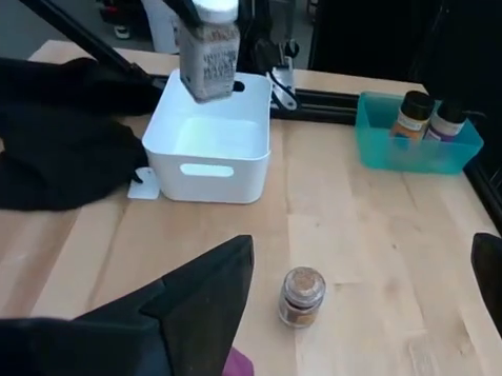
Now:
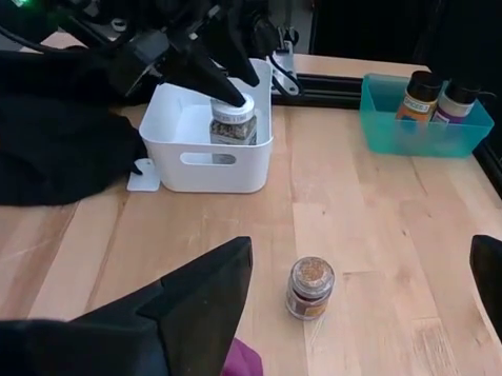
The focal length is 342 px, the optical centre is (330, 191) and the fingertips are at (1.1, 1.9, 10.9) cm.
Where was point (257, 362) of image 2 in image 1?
[249, 368]
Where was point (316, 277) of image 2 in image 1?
[308, 286]
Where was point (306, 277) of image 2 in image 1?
[299, 286]
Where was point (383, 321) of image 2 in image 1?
[371, 331]
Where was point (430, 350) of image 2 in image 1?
[416, 360]
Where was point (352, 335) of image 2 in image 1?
[340, 344]
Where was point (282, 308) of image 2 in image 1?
[274, 316]
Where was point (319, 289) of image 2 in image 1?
[310, 298]
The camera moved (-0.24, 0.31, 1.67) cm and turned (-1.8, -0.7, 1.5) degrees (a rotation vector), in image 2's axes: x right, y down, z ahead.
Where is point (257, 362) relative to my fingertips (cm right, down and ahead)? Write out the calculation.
Match in image 1: (249, 368)
Lens distortion: small
With the camera's turn undone = (249, 368) rotated by (1.8, 0.7, -1.5) degrees = (259, 356)
Parallax in y = 356 - 362 = -6 px, too small to triangulate
Depth by eye ≈ 28.6 cm
Right of the camera = (x - centre x) * depth / focal length = (257 - 330) * 28.6 / 342 = -6.1 cm
Down from the camera = (y - centre y) * depth / focal length = (362 - 191) * 28.6 / 342 = 14.3 cm
From the fingertips = (right, down, depth) - fingertips = (-6.1, 14.3, 28.6) - (1.1, 1.9, 10.9) = (-7.2, 12.4, 17.7) cm
Between the fingers? no
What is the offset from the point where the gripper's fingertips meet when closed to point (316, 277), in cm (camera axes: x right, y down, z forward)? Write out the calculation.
Match in image 1: (308, 286)
Lens distortion: small
With the camera's turn undone = (308, 286) rotated by (1.8, 0.7, -1.5) degrees = (315, 275)
Parallax in y = 275 - 277 = -2 px, too small to triangulate
Depth by eye ≈ 29.1 cm
Right of the camera = (x - centre x) * depth / focal length = (316 - 330) * 29.1 / 342 = -1.2 cm
Down from the camera = (y - centre y) * depth / focal length = (277 - 191) * 29.1 / 342 = 7.3 cm
From the fingertips = (right, down, depth) - fingertips = (-1.2, 7.3, 29.1) - (1.1, 1.9, 10.9) = (-2.3, 5.4, 18.2) cm
Between the fingers? no
